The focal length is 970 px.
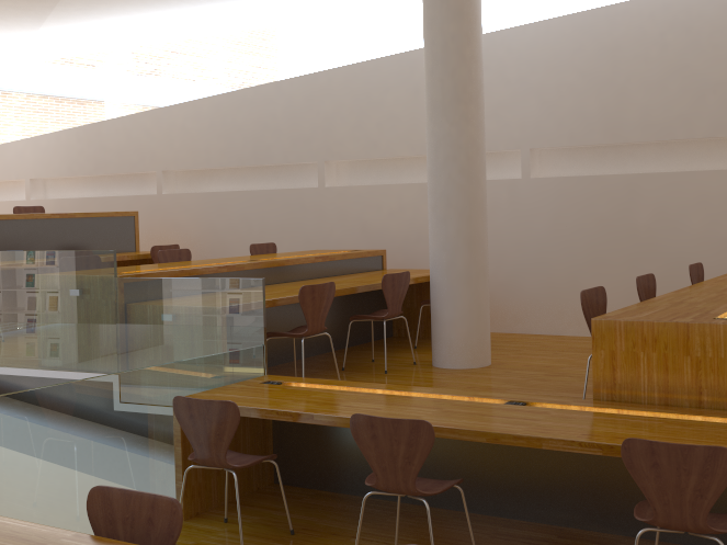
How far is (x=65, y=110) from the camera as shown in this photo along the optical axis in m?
11.8

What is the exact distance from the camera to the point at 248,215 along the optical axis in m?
10.2

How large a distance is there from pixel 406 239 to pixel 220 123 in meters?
2.56

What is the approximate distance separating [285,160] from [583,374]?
4.50m

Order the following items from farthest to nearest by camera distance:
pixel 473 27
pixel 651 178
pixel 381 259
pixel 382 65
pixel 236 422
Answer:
pixel 382 65
pixel 381 259
pixel 651 178
pixel 473 27
pixel 236 422

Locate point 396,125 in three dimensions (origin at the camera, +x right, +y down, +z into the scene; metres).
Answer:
(0.31, -1.40, 9.19)

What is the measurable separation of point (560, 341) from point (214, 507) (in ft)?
12.8

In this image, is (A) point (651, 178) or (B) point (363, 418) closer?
(B) point (363, 418)

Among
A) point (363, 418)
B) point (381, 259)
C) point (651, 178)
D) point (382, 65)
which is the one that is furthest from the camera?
point (382, 65)

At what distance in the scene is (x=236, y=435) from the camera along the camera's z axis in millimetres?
5238

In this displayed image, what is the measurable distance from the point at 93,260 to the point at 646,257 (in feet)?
14.6

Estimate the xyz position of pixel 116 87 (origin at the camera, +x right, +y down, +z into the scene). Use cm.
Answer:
(-286, -215, 1131)

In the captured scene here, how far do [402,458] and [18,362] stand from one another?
3.54 metres

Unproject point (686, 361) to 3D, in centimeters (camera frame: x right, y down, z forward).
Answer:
(143, 39, 428)

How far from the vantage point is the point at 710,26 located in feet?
24.9

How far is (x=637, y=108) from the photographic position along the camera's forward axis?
26.1 feet

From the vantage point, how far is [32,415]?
14.3ft

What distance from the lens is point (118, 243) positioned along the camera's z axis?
388 inches

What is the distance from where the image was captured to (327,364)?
729cm

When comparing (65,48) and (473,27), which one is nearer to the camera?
(473,27)

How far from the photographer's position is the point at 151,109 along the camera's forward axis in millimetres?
11037

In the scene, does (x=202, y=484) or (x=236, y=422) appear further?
(x=202, y=484)

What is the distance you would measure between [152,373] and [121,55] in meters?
7.24
